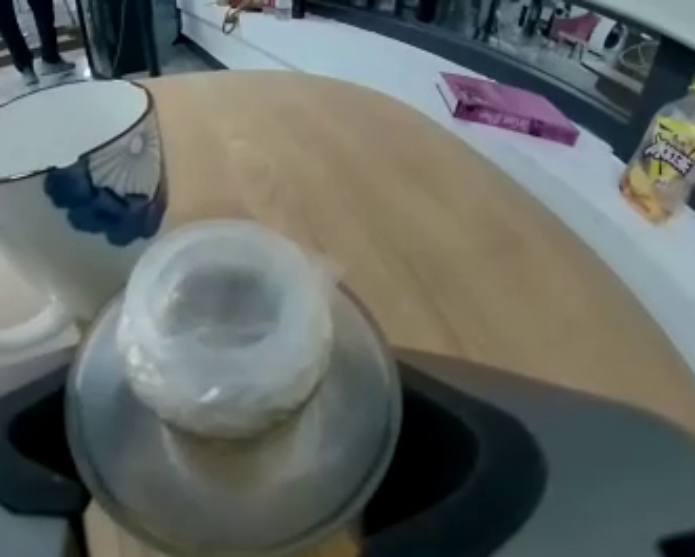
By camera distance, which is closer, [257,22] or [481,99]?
[481,99]

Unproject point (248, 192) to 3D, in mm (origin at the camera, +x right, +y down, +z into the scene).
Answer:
(-63, -56, 199)

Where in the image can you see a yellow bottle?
(668, 152)

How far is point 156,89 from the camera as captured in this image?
0.909ft

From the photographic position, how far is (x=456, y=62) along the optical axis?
2.444 ft

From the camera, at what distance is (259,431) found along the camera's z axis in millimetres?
70

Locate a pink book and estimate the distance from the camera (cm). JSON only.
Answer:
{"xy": [504, 104], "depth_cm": 51.8}

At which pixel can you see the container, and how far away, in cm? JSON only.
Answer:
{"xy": [227, 354], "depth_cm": 6.7}

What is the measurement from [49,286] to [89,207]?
47 mm

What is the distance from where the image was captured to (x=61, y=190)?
0.183 feet

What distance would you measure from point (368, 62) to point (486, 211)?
2.167 ft

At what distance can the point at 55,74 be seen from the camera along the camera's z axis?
113.5 cm

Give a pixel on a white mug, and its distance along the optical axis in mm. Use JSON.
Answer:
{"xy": [51, 194], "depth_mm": 54}

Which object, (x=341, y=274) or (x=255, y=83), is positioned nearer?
(x=341, y=274)

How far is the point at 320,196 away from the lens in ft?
0.69

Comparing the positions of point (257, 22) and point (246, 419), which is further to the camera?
point (257, 22)

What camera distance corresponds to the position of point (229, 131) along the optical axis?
0.792 ft

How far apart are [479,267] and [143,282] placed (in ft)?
0.60

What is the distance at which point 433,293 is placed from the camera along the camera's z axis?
180mm

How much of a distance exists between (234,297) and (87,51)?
2034mm

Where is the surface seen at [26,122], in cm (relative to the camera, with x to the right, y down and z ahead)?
(-11.8, -5.4, 6.9)
